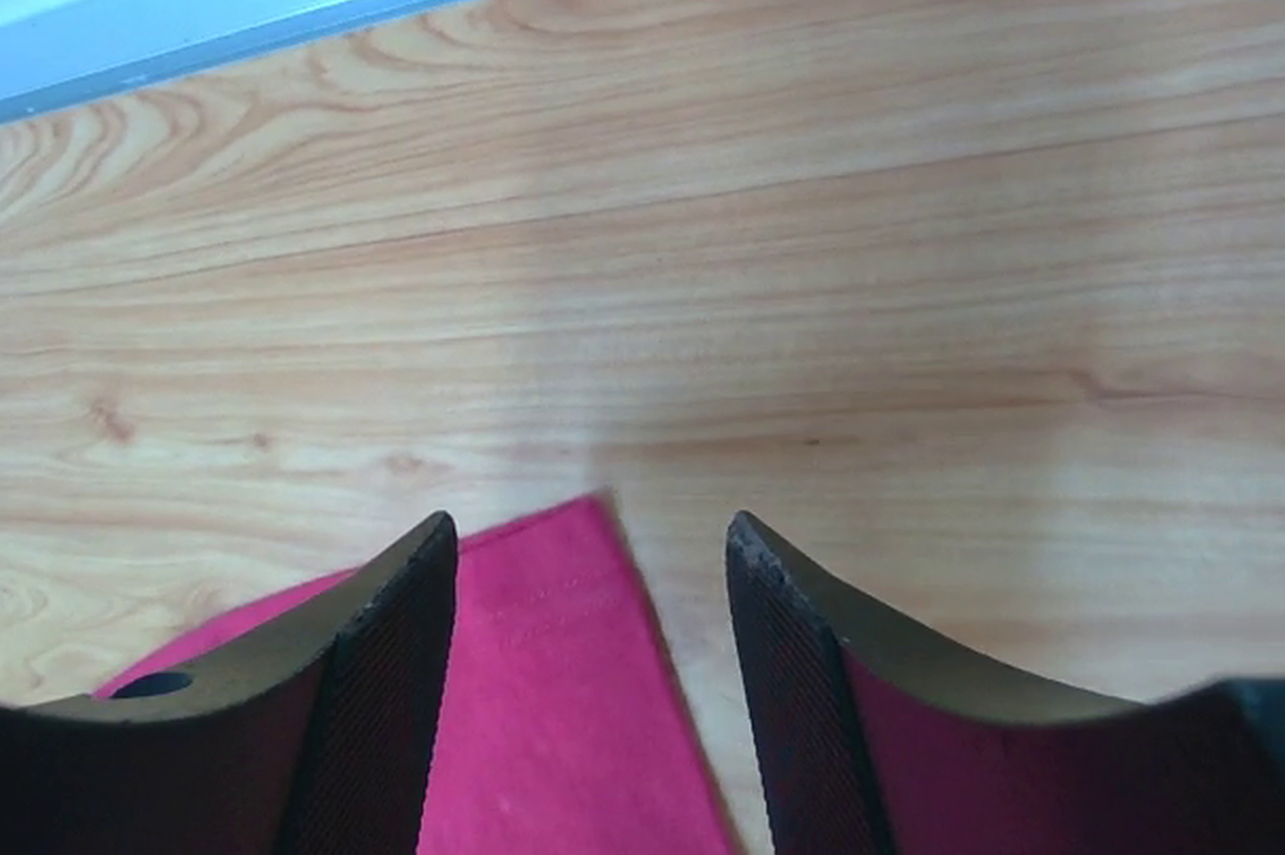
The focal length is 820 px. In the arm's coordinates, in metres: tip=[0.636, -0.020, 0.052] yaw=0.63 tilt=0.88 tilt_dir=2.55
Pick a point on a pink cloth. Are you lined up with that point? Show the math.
Pink cloth: pixel (572, 807)
Spot straight below the gripper: (640, 511)
Error right in the image ≈ -0.017 m
Error up in the image ≈ -0.069 m
Image right, in the arm's axes = (cos(yaw), sin(yaw)) = (cos(0.63), sin(0.63)) = (0.808, 0.589)
Image up, in the arm's axes = (-sin(yaw), cos(yaw)) = (-0.589, 0.808)
Move = error right * image right + error up * image up = -0.017 * (0.808, 0.589) + (-0.069) * (-0.589, 0.808) = (0.027, -0.066) m
New position = tip + move = (0.636, -0.020) + (0.027, -0.066) = (0.663, -0.086) m
Distance to move = sqrt(0.027^2 + (-0.066)^2) = 0.071 m
Lined up (within 0.02 m)? 0.071 >= 0.02, so no
